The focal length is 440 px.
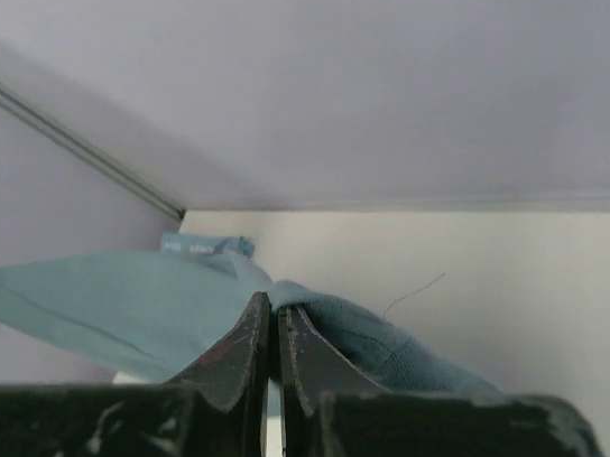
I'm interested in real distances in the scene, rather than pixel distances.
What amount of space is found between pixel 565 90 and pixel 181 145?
0.587m

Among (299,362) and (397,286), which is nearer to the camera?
(299,362)

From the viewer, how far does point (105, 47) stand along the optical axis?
586 millimetres

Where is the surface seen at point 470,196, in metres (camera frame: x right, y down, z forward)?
(0.241, -0.046, 0.650)

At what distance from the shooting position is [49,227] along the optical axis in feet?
2.798

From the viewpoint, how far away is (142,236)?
3.349ft

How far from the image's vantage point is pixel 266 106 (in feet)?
1.979

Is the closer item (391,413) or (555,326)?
(391,413)

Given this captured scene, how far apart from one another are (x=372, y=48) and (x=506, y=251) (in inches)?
13.06

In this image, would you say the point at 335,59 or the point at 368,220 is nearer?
the point at 335,59

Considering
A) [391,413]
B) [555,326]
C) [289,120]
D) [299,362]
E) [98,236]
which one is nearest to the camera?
[391,413]

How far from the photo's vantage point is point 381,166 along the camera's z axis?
0.646 metres

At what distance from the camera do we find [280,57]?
508mm

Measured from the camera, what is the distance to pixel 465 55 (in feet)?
1.412

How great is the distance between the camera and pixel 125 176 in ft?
3.157

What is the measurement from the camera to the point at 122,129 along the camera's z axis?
79.7 centimetres

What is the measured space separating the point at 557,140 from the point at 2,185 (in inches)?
34.90

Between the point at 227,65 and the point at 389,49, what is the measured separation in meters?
0.208

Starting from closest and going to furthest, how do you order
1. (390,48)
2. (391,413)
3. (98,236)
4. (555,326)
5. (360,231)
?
(391,413) < (390,48) < (555,326) < (360,231) < (98,236)

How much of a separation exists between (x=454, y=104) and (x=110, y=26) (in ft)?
1.410

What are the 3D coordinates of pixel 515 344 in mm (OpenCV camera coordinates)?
(258, 142, 541)

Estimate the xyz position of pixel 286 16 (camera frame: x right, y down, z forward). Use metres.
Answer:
(-0.019, -0.216, 0.451)

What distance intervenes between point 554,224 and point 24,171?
0.899m
